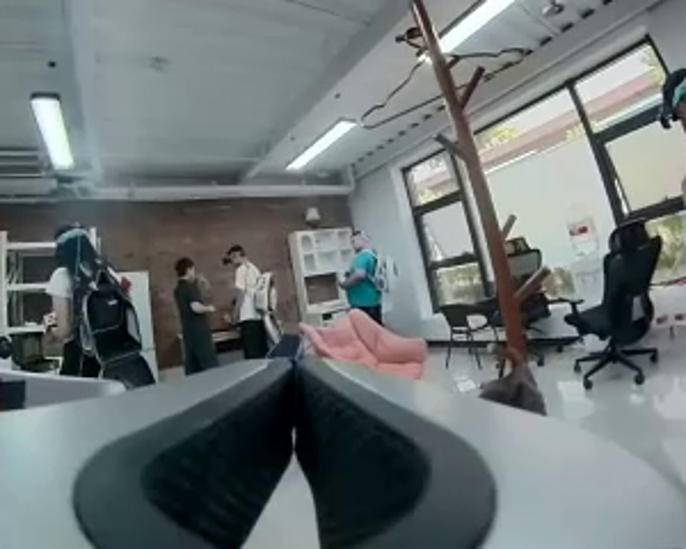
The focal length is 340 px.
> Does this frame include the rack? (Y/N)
Y
